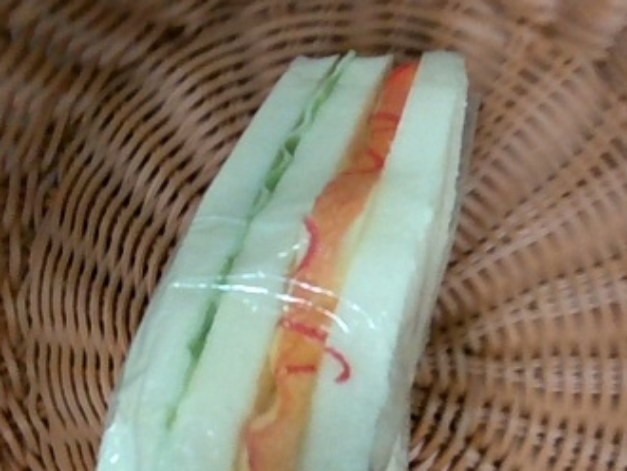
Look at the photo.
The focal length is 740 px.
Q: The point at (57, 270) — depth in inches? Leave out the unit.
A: 8.9
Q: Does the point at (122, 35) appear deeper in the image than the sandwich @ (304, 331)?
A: yes
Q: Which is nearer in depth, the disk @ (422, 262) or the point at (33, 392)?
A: not in view
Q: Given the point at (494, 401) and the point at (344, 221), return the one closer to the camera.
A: point at (344, 221)
